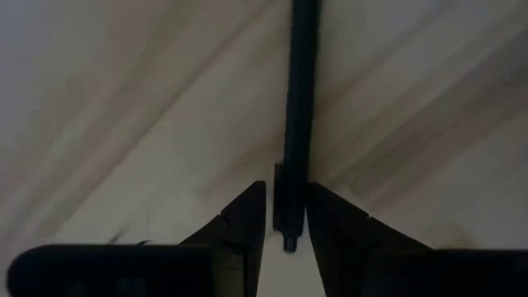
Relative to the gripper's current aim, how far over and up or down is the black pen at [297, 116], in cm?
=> Right by 0.2 cm; up by 3.3 cm
